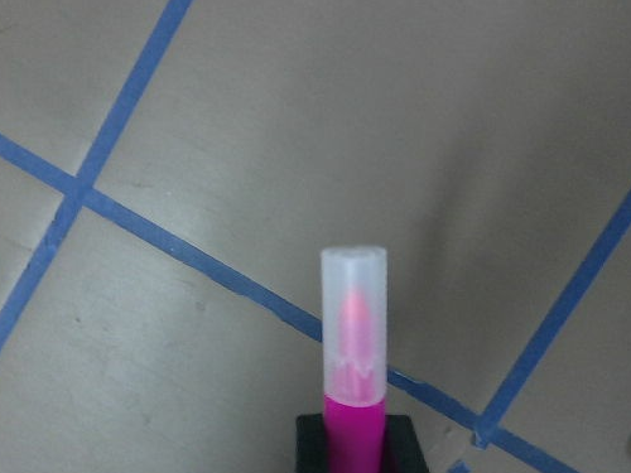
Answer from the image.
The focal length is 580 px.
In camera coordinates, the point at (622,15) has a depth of 27.1 centimeters.
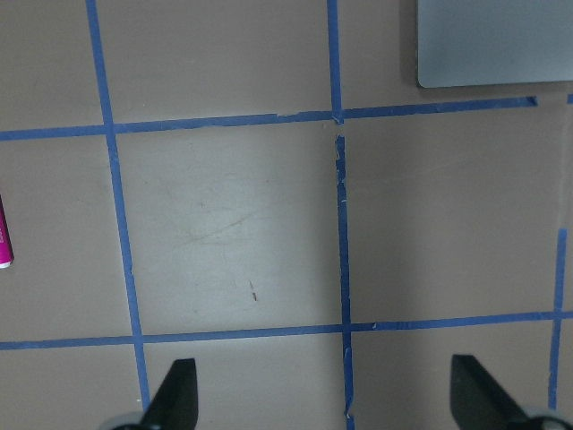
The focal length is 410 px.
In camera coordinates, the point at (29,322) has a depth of 47.9 centimeters.
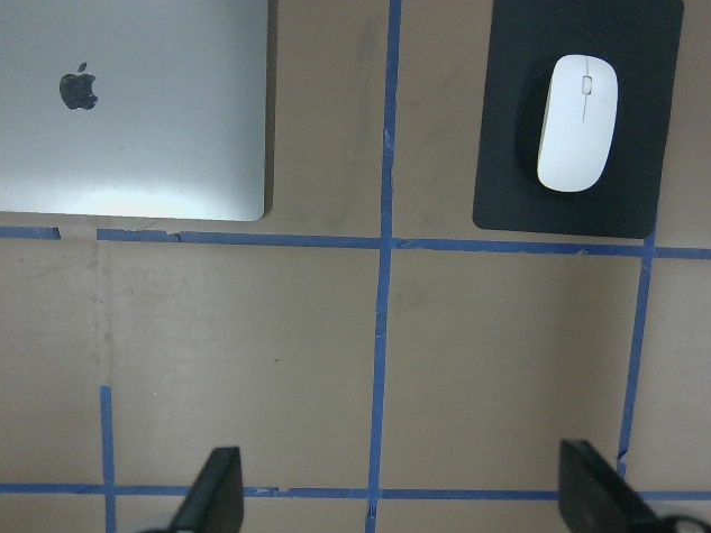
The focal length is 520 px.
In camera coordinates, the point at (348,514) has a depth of 49.5 centimeters.
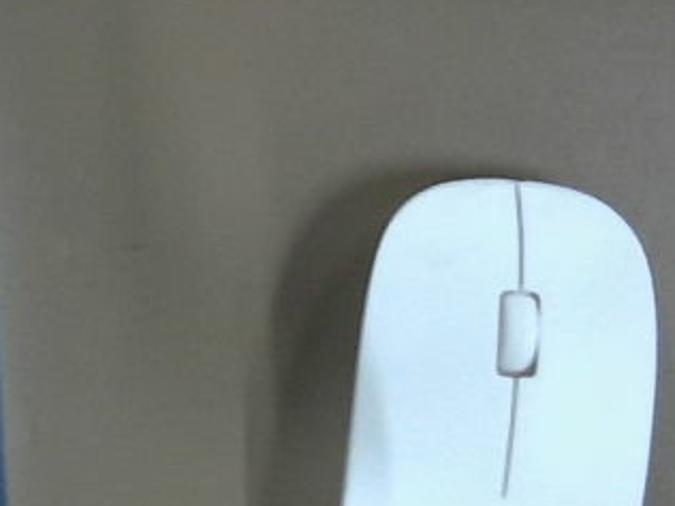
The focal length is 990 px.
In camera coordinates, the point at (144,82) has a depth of 18.4 centimeters.
